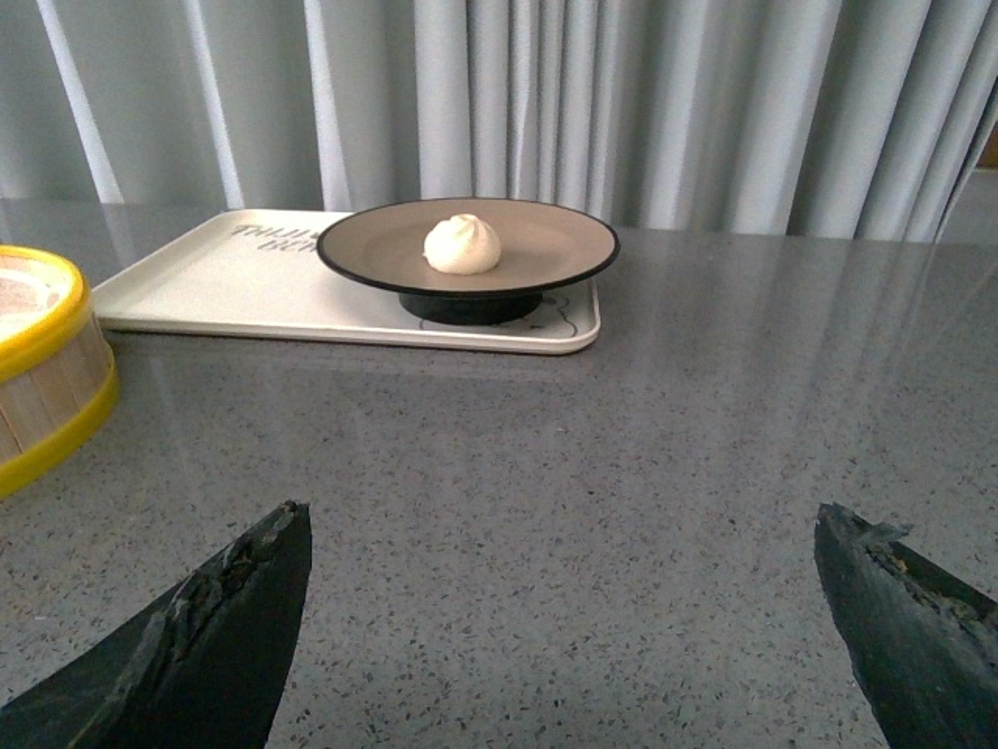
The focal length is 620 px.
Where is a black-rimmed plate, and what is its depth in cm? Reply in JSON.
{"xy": [546, 241], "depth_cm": 51.7}
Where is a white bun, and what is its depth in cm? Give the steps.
Location: (463, 244)
Edge pixels: (424, 244), (499, 244)
Size in pixels = 499 - 424 = 75 px
Actual size ≈ 5.7 cm
Depth = focal length × actual size / size in pixels = 620 × 5.7 / 75 = 47.1 cm
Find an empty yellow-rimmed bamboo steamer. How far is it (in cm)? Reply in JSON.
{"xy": [39, 359], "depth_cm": 29.1}
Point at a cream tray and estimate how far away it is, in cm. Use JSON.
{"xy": [205, 273], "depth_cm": 54.1}
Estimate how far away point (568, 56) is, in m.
0.598
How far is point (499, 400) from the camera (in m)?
0.370
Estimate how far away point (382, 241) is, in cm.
50.6
